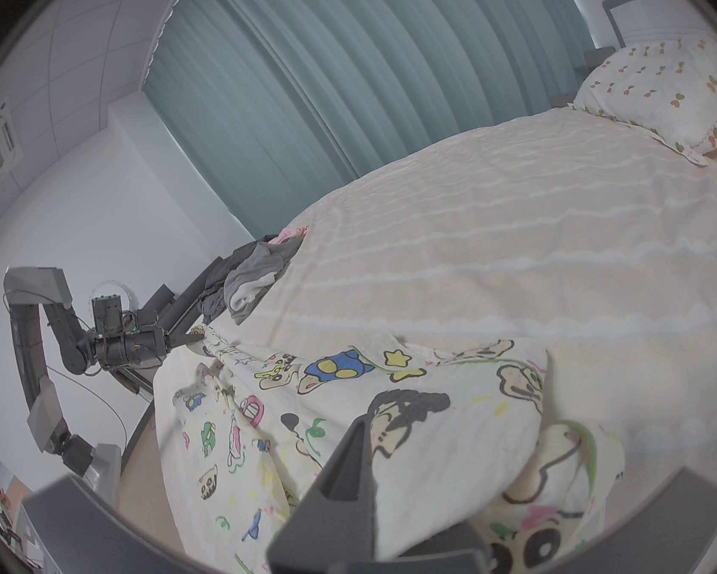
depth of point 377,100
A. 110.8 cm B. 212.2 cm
A. 110.8 cm
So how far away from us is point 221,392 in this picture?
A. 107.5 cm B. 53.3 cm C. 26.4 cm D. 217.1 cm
C. 26.4 cm
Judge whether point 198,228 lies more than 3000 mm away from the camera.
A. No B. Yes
A. No
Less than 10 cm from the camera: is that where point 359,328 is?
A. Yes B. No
B. No
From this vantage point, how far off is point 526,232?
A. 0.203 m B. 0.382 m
A. 0.203 m
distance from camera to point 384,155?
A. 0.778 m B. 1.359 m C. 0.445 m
B. 1.359 m
